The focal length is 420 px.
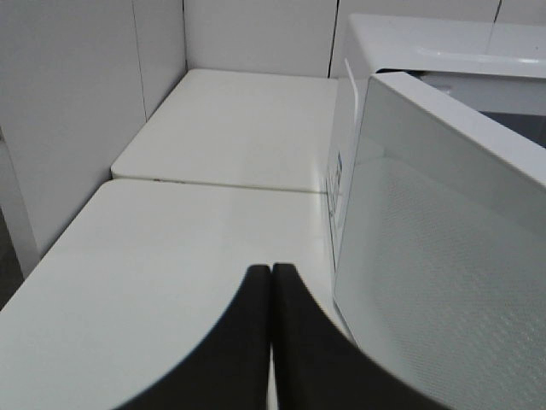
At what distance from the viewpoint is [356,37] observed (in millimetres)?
443

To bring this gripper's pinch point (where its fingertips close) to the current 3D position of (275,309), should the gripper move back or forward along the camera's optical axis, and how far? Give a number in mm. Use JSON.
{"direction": "back", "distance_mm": 25}

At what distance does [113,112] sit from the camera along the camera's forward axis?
0.70m

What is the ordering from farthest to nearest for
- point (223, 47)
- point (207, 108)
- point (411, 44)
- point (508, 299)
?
point (223, 47)
point (207, 108)
point (411, 44)
point (508, 299)

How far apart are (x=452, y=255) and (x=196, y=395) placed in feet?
0.75

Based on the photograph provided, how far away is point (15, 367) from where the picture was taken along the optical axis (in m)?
0.39

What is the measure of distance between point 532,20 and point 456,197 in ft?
3.16

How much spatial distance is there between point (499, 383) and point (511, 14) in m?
0.99

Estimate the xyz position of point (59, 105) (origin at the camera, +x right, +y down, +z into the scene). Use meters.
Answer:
(-0.272, -0.104, 0.545)

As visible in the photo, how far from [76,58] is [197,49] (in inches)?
22.83

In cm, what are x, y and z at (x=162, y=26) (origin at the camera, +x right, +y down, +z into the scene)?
(-23.6, -34.5, 91.7)

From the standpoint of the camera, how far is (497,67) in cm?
35.2

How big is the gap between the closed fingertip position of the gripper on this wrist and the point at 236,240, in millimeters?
434

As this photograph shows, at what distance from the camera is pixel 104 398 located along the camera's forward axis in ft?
1.19

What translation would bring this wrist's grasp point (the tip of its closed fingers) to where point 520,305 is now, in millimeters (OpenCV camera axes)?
(122, 26, 87)

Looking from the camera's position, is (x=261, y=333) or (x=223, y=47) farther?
(x=223, y=47)

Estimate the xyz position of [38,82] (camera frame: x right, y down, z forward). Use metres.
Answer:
(-0.273, -0.122, 0.499)

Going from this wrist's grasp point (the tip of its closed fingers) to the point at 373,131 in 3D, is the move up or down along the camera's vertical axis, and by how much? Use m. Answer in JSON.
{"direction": "up", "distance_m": 0.075}

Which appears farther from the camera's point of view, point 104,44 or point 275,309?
point 104,44

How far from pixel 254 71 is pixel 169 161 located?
20.01 inches

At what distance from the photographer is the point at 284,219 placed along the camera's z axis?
0.59 m

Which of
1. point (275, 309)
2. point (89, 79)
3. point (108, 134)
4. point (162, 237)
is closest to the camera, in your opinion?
point (275, 309)

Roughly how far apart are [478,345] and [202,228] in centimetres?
39.2

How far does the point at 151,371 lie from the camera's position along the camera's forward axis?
386 mm

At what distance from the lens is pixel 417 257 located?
0.29m

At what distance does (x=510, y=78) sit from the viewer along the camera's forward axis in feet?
1.15

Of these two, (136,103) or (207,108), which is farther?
(207,108)
